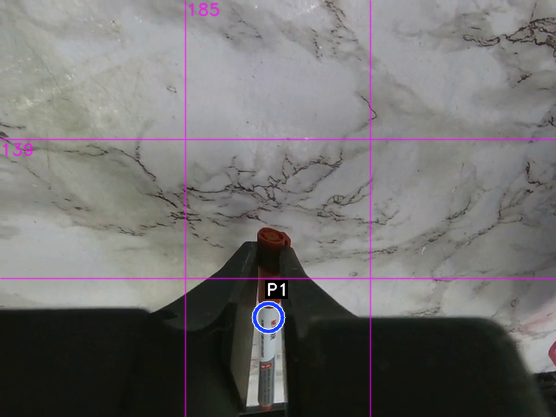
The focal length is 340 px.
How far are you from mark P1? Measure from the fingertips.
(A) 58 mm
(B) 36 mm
B
